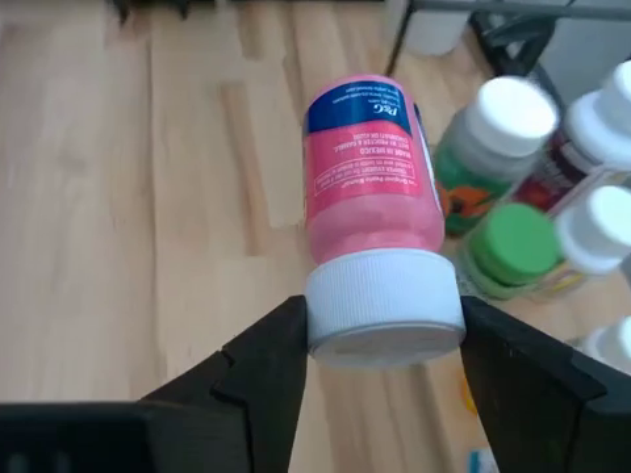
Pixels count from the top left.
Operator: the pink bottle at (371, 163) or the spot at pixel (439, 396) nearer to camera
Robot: The pink bottle at (371, 163).
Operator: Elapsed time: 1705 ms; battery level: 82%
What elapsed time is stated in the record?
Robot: 1705 ms
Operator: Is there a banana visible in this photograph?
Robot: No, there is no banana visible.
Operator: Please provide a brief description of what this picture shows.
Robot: A black gripper holds a pink bottle with a white cap above a wooden surface, with several other bottles standing to the right.
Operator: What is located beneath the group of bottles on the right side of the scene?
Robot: A wooden surface
